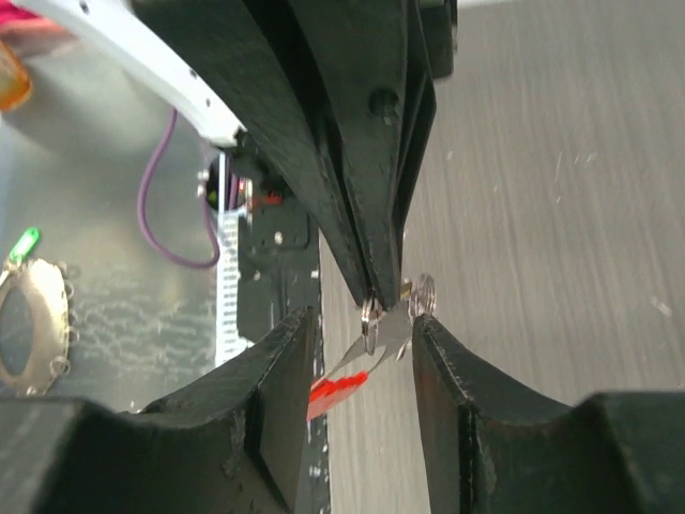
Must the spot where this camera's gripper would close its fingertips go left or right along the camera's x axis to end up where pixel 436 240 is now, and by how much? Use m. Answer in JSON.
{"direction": "right", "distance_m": 0.105}

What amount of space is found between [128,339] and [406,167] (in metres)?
0.514

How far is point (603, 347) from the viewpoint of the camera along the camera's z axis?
18.77 inches

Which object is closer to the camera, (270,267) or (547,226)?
(547,226)

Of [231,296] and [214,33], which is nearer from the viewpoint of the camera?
[214,33]

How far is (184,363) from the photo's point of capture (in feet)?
1.824

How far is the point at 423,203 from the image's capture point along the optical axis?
55.4 centimetres

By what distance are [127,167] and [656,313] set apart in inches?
26.55

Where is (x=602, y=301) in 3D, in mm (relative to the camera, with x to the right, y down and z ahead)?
(286, 49, 489)

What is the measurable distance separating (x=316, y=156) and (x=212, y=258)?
483 millimetres

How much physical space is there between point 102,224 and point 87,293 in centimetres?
9.3

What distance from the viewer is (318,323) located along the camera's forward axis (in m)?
0.540

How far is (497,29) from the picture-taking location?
0.596m

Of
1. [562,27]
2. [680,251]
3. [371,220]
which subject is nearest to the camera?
[371,220]

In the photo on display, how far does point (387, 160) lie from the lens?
126 mm

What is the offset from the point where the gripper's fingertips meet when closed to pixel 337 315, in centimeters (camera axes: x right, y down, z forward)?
(-1.1, 4.8, 39.1)

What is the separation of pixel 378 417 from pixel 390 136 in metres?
0.435

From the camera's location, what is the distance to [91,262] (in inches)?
24.16

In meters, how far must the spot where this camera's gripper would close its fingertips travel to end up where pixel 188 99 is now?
0.342

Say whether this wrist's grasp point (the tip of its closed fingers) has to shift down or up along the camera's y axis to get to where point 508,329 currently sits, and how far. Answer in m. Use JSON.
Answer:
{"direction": "down", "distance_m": 0.060}

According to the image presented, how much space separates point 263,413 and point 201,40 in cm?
7.7

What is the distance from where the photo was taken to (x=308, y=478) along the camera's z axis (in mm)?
500

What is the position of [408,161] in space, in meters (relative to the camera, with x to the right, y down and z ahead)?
(0.024, -0.035, 0.169)

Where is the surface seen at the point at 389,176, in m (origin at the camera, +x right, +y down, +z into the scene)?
(0.013, -0.023, 0.129)

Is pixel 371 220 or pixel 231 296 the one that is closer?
pixel 371 220

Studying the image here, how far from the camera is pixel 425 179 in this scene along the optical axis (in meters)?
0.562

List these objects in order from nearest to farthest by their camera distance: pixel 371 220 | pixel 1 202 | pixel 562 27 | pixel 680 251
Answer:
pixel 371 220
pixel 680 251
pixel 562 27
pixel 1 202
